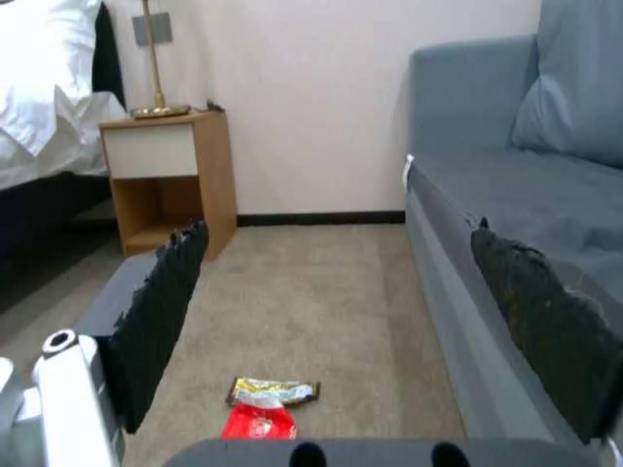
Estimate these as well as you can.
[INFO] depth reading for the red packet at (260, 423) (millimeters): 632
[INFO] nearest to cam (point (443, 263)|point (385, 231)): point (443, 263)
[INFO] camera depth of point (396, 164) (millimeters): 1445
